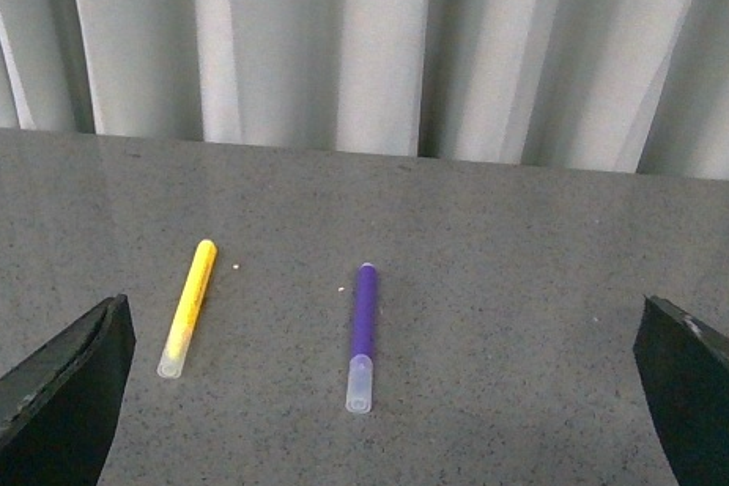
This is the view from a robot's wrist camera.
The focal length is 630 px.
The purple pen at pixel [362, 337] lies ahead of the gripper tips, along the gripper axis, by 9.7 in.
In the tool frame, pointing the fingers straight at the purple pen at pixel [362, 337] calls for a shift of 0.8 in right and 9.2 in down.
